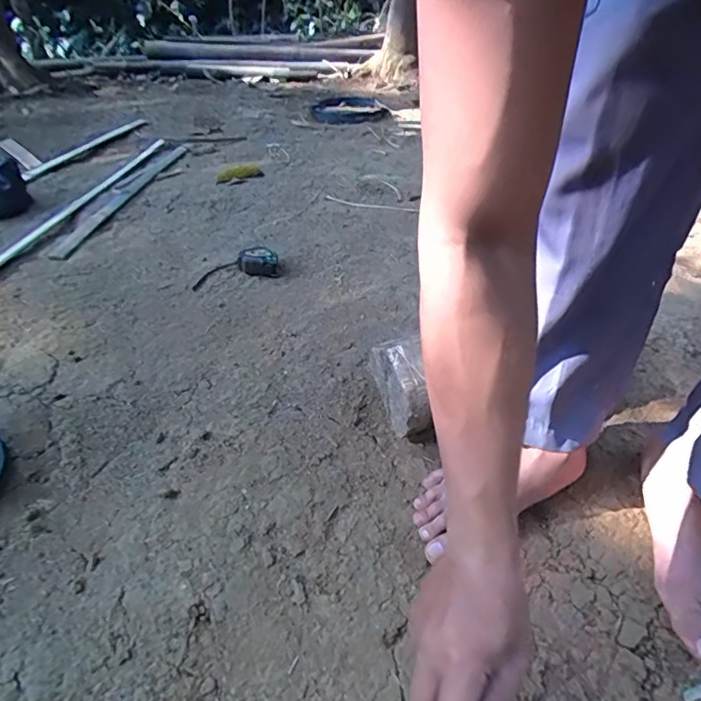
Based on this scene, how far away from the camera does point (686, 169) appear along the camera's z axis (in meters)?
0.388

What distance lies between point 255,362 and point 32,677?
46.6 cm

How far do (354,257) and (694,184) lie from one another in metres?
0.706

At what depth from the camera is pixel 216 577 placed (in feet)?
1.693

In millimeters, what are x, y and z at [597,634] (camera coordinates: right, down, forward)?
(250, 287, 495)

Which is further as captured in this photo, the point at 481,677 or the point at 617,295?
the point at 617,295

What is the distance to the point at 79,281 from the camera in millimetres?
1023

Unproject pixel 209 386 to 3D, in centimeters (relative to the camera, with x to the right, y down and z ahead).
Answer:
(-21.9, 5.5, 75.9)

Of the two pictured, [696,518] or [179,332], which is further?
[179,332]

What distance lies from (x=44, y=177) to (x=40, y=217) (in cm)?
37.0

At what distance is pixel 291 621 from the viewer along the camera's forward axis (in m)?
0.487

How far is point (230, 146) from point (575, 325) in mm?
1488

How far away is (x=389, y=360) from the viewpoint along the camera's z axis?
62.9 cm

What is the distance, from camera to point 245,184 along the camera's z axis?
138.1 centimetres

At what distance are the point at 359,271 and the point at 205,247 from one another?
1.202ft

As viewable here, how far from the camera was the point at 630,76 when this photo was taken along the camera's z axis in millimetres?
336

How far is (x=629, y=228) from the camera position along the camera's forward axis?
394 mm

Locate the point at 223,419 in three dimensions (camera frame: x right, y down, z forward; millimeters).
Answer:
(-180, 99, 695)

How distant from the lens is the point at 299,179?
55.08 inches

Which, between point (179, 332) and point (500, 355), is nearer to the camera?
point (500, 355)

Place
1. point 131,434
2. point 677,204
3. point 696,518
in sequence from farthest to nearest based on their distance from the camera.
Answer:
point 131,434, point 696,518, point 677,204

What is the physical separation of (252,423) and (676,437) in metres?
0.517

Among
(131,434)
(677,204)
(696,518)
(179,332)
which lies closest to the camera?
(677,204)
